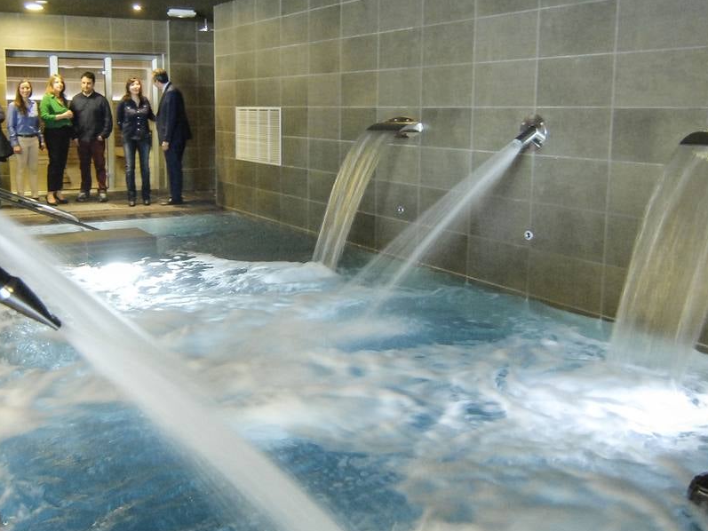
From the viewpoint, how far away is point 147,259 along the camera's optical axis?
6.91m

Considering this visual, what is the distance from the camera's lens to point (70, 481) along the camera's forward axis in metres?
2.86

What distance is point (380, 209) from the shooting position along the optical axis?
7368 mm

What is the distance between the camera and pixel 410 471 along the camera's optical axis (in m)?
3.16

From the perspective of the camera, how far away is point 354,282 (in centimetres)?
646

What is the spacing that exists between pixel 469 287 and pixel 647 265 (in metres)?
1.72

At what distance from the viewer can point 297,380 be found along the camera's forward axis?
4.09m

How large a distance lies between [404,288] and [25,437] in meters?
3.64

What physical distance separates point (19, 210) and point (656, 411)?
350 inches

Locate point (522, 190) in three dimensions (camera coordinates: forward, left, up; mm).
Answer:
(5809, -1221, 553)

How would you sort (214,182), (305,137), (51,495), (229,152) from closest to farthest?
(51,495) < (305,137) < (229,152) < (214,182)

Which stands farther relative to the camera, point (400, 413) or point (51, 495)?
point (400, 413)

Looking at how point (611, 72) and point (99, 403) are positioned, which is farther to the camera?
point (611, 72)

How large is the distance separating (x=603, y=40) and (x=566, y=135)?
654 mm

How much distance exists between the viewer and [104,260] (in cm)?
676

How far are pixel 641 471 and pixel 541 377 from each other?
1.04 meters

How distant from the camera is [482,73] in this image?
606cm

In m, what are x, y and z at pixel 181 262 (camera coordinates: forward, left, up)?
(6.93, 1.59, 0.03)

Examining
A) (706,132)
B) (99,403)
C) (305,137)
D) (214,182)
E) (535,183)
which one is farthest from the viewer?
(214,182)

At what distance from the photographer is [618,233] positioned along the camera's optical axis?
16.9ft

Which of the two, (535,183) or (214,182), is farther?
(214,182)

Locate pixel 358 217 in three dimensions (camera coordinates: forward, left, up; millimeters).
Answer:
(7678, -30, 474)

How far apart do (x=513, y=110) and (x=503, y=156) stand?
34cm
